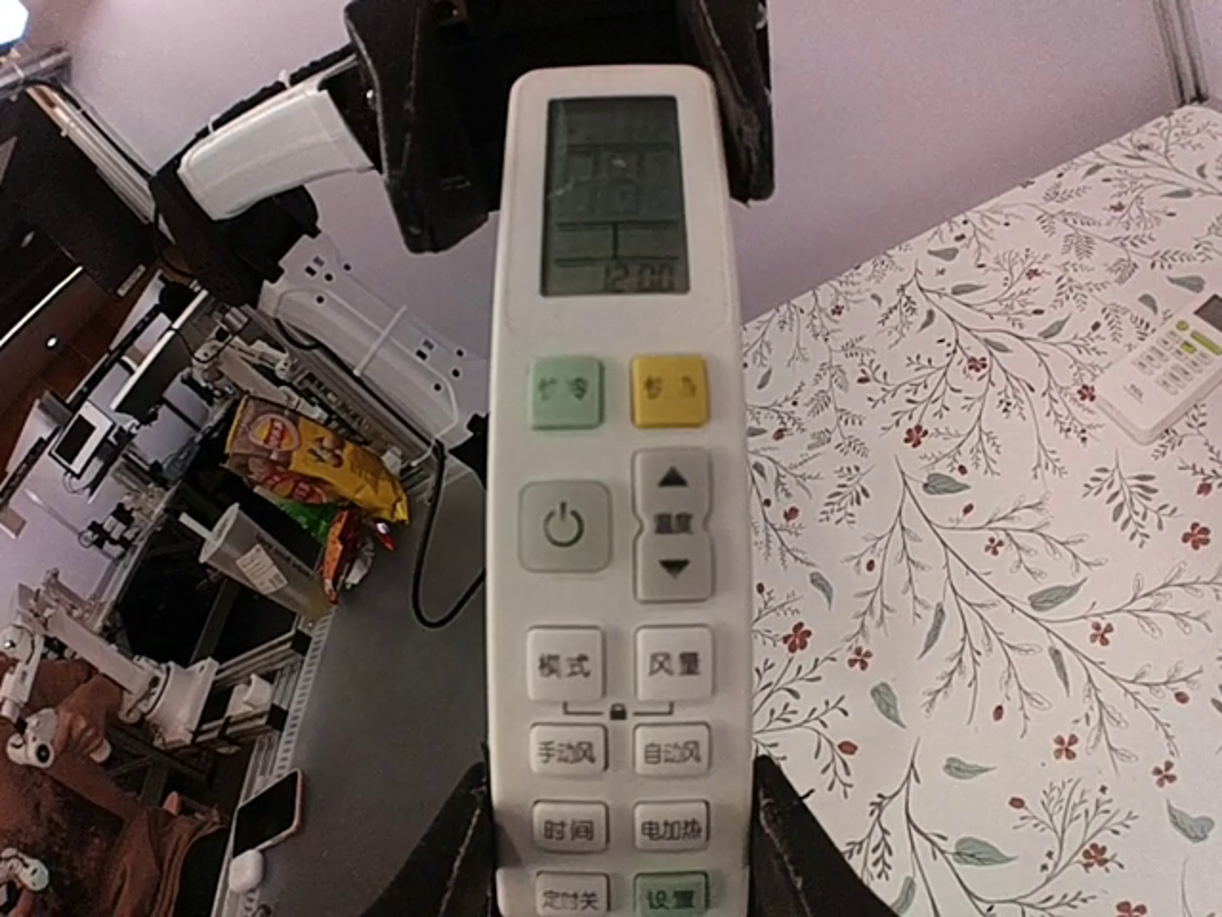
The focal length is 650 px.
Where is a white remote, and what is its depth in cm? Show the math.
Location: (617, 472)
Edge pixels: (489, 491), (747, 491)
Span in pixels = 747 − 489 = 258 px
Actual span ≈ 3.4 cm
Depth = focal length × actual span / span in pixels = 650 × 3.4 / 258 = 8.6 cm
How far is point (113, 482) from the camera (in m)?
2.640
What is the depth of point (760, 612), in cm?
41.3
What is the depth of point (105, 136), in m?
0.511
